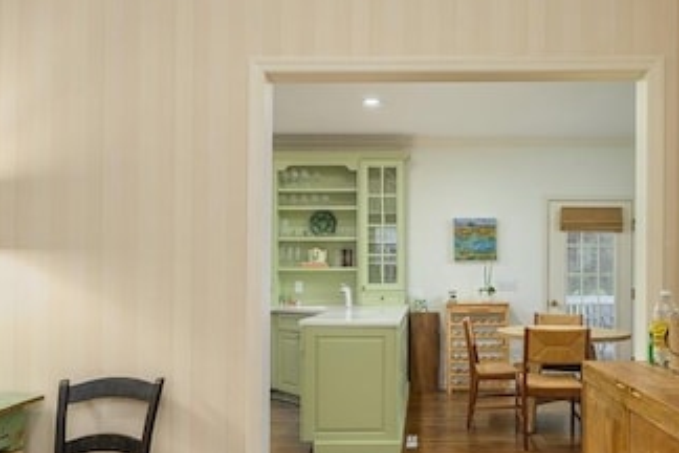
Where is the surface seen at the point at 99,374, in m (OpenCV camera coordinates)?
(-0.95, 0.60, 2.79)

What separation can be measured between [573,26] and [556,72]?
0.19 m

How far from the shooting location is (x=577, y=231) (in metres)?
6.88

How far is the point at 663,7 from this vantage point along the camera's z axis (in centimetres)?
256

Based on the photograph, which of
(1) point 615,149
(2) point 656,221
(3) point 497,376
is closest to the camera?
(2) point 656,221

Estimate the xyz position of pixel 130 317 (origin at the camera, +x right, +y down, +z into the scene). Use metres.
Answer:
(-0.82, 0.37, 2.79)

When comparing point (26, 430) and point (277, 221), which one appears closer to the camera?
point (26, 430)

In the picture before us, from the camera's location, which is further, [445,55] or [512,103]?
[512,103]

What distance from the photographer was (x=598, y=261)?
688 centimetres

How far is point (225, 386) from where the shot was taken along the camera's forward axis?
2710mm

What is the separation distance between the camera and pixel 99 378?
277cm

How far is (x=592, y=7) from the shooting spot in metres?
2.61

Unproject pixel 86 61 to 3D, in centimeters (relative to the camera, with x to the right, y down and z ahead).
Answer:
(-98, -64, 288)

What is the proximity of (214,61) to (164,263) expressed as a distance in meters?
0.83

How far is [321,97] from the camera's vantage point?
18.7 feet

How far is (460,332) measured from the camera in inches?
262

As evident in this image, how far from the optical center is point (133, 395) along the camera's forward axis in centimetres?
269

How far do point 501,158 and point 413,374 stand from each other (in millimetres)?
2487

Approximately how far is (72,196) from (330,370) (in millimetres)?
2113

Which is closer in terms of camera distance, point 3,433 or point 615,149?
point 3,433

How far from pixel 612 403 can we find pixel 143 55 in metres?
2.21

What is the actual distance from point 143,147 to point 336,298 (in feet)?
14.6

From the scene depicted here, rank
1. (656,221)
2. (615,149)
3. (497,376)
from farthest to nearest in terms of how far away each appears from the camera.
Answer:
1. (615,149)
2. (497,376)
3. (656,221)
